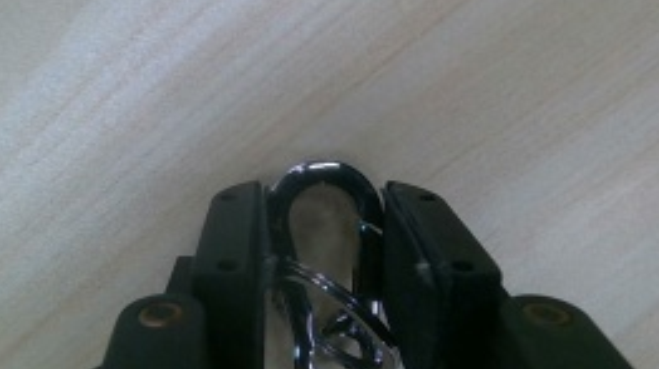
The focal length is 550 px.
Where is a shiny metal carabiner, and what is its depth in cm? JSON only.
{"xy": [343, 345], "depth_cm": 10.0}
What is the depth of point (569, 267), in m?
0.123
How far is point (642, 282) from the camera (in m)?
0.125
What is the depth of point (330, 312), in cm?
9.8
